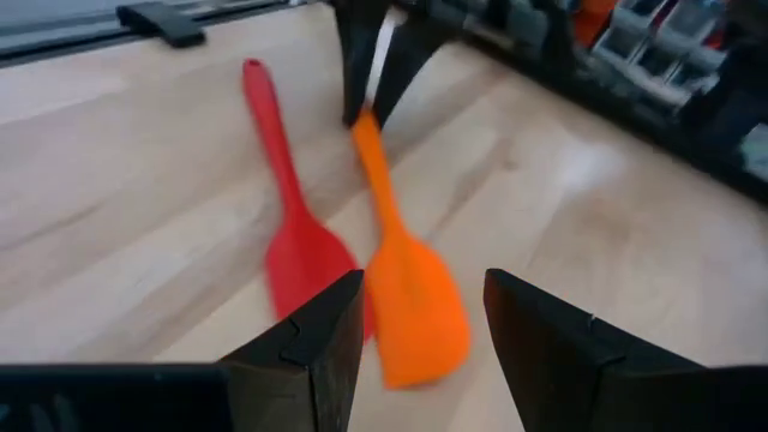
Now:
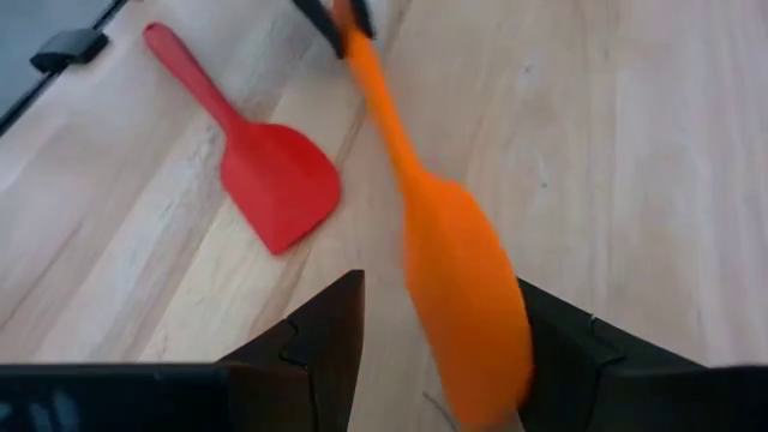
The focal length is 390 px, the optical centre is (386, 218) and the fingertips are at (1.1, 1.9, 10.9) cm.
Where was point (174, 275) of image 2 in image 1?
[174, 326]
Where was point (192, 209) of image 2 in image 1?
[222, 265]
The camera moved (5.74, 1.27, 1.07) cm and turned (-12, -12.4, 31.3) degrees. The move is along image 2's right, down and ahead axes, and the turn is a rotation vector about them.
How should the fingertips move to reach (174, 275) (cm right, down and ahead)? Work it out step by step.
In image 1: (174, 326)
Lens distortion: small
Without the rotation = (174, 326) rotated by (12, 12.4, -31.3) degrees = (332, 302)
Parallax in x = 332 - 174 = 158 px
Pixels from centre = 332 - 386 = -54 px
Depth = (focal length * move right - pixels from centre * move ahead) / parallax = (390 * 5.74 - (-54) * 1.07) / 158 = (2238.6 - (-57.78)) / 158 = 2296.38 / 158 = 14.5 cm
Right of the camera = (x - centre x) * depth / focal length = (174 - 386) * 14.5 / 390 = -7.9 cm
Down from the camera = (y - centre y) * depth / focal length = (275 - 218) * 14.5 / 390 = 2.1 cm
Offset = (right, down, depth) - fingertips = (-7.9, 2.1, 14.5) - (1.1, 1.9, 10.9) = (-9.0, 0.2, 3.6) cm
Between the fingers? no
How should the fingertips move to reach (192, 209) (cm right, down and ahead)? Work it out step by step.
In image 1: (222, 265)
Lens distortion: small
Without the rotation = (222, 265) rotated by (12, 12.4, -31.3) degrees = (336, 237)
Parallax in x = 336 - 192 = 144 px
Pixels from centre = 336 - 386 = -50 px
Depth = (focal length * move right - pixels from centre * move ahead) / parallax = (390 * 5.74 - (-50) * 1.07) / 144 = (2238.6 - (-53.5)) / 144 = 2292.1 / 144 = 15.9 cm
Right of the camera = (x - centre x) * depth / focal length = (192 - 386) * 15.9 / 390 = -7.9 cm
Down from the camera = (y - centre y) * depth / focal length = (209 - 218) * 15.9 / 390 = -0.4 cm
Offset = (right, down, depth) - fingertips = (-7.9, -0.4, 15.9) - (1.1, 1.9, 10.9) = (-9.0, -2.3, 5.0) cm
Between the fingers? no
